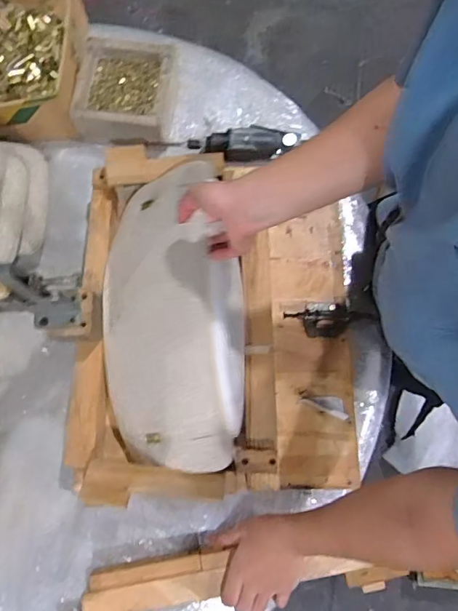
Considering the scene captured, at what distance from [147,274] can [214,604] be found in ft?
1.613

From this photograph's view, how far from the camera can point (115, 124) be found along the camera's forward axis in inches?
32.74

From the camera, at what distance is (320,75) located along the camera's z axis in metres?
1.854

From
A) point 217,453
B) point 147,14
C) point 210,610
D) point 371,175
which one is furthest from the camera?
point 147,14

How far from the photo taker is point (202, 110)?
89.1 centimetres

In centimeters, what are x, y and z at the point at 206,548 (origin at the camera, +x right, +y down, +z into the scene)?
(-3.3, 35.3, 67.8)

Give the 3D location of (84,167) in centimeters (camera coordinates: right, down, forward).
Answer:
(-27.0, -25.7, 87.3)

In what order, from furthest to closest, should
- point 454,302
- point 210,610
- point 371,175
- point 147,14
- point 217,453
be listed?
point 147,14
point 210,610
point 217,453
point 371,175
point 454,302

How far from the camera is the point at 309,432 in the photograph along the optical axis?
28.27 inches

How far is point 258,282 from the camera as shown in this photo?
0.744 meters

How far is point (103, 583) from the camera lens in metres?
0.647

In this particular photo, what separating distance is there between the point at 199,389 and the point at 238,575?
0.269 metres

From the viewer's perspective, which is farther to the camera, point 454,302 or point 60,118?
point 60,118

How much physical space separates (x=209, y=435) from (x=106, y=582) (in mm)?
266

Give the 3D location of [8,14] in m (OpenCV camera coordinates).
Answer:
(-0.422, -0.555, 0.893)

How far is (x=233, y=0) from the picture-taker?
194.7cm

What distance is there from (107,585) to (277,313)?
0.467m

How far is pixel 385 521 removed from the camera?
461 mm

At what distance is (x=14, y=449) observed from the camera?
73.3 cm

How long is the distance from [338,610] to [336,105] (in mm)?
1721

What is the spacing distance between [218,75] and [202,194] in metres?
0.487
